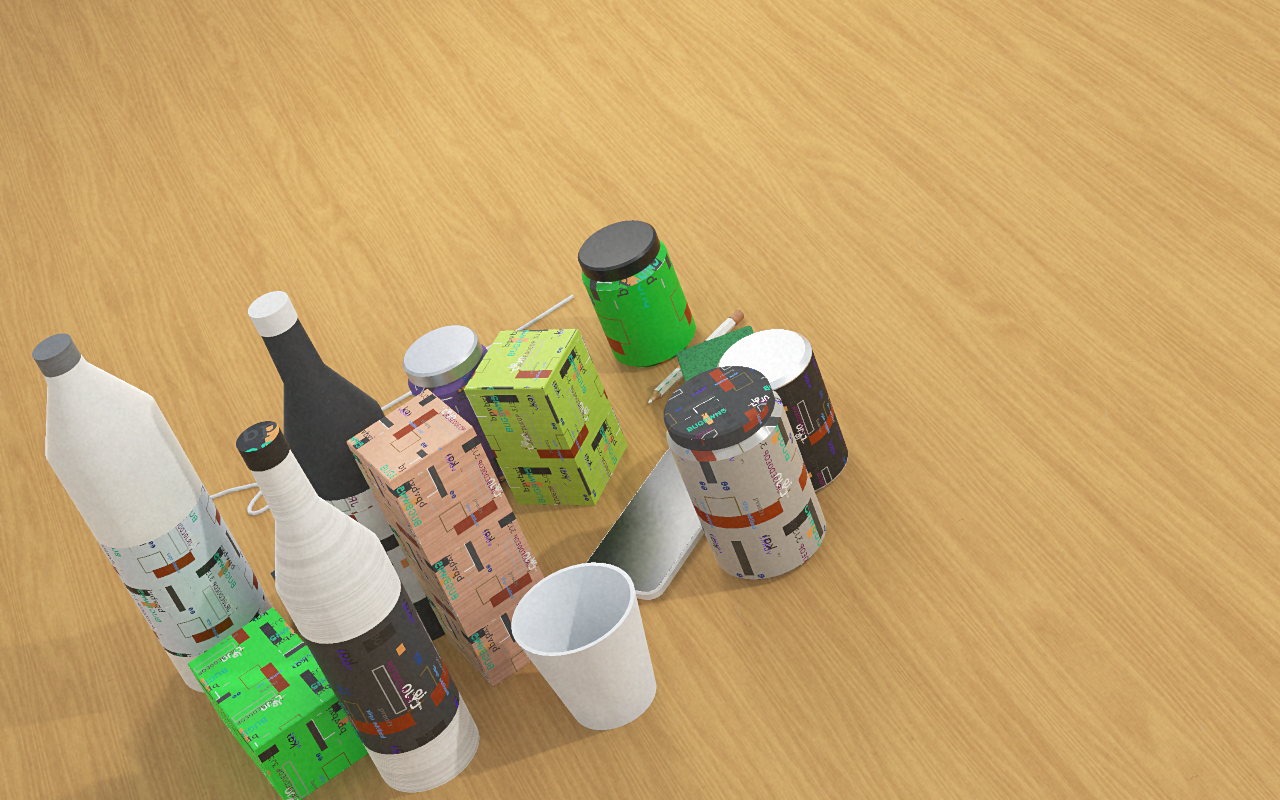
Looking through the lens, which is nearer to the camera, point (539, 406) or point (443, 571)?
point (443, 571)

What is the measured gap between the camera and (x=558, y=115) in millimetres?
2330

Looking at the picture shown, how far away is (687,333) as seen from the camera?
6.331 ft

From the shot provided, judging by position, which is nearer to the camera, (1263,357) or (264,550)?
(1263,357)

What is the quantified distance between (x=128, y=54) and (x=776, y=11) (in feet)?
2.895

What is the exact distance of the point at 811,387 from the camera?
5.555 feet

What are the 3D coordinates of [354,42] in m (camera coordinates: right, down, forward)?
(-0.324, -0.405, 2.620)

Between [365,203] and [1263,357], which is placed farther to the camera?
[365,203]

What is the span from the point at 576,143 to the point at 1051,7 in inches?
18.71

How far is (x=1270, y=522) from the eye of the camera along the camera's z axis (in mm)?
1559

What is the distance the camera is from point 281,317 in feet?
5.248

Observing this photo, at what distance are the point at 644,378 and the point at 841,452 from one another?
24.5 cm

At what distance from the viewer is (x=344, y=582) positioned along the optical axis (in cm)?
151.5

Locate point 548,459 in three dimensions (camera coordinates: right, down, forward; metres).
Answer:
(-0.071, 0.046, 1.795)

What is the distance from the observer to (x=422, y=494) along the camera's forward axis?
158.5 cm

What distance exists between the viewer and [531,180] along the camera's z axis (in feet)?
7.364

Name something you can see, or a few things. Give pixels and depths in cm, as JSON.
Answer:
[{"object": "box", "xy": [452, 527], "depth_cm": 160.9}, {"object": "cup", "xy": [575, 620], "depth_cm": 163.5}]

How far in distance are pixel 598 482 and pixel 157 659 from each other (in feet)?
1.247
